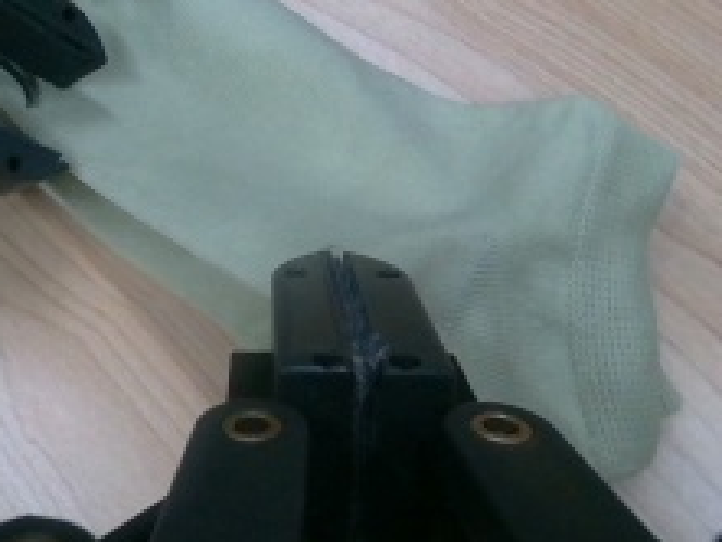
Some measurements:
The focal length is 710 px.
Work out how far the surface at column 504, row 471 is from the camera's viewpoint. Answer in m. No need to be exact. 0.07 m
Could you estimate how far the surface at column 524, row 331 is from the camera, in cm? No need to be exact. 13 cm
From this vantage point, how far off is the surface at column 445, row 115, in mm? 168 mm
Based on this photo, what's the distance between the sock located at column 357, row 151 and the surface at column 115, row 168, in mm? 56 mm
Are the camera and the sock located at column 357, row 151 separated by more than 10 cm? yep
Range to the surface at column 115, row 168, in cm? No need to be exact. 16 cm
